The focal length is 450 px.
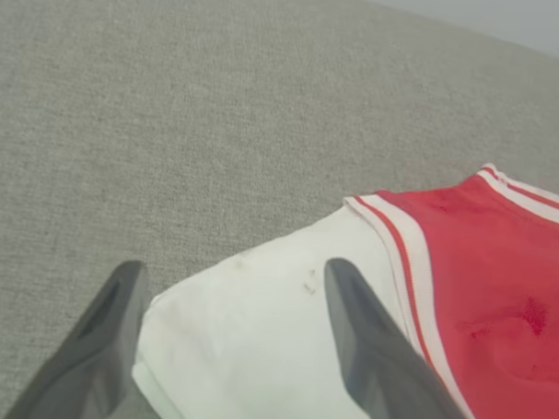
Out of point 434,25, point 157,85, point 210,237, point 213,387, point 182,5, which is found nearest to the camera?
point 213,387

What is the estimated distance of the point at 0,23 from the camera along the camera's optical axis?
0.245 metres

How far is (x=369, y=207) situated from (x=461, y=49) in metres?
0.223

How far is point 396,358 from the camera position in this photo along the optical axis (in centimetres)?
7.5

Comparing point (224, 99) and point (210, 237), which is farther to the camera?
point (224, 99)

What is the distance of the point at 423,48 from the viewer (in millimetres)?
357

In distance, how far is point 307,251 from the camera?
0.658 feet

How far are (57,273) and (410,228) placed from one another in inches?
6.13

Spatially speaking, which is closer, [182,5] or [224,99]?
[224,99]

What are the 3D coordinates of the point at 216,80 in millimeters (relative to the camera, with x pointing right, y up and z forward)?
(-36, 73, 261)

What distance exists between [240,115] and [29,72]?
0.362 feet

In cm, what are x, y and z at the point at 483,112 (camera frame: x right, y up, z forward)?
(13.7, 6.5, 31.7)

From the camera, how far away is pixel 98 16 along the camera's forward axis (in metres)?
0.272

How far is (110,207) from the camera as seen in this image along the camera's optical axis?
0.620ft

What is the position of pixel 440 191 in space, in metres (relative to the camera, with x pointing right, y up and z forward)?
(0.086, 0.010, 0.250)

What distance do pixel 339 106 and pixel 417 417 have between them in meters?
0.230

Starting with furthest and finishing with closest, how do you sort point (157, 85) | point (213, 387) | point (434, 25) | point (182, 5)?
point (434, 25) → point (182, 5) → point (157, 85) → point (213, 387)

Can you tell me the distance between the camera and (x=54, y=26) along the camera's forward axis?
0.836 feet

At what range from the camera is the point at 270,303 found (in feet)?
0.594

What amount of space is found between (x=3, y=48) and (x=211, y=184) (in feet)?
0.450

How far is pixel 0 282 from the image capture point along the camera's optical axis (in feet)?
0.517

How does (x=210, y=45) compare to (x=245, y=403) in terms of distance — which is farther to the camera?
(x=210, y=45)

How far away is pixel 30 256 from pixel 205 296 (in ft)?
0.226
